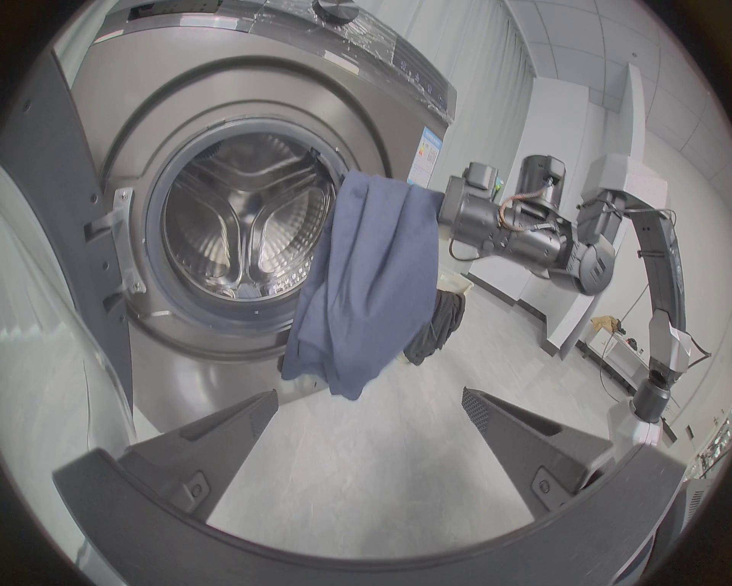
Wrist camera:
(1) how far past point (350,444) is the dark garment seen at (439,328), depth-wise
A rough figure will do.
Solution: 17 centimetres
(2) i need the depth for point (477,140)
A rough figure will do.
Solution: 115 centimetres
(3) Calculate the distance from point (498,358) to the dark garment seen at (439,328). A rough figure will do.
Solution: 73 centimetres
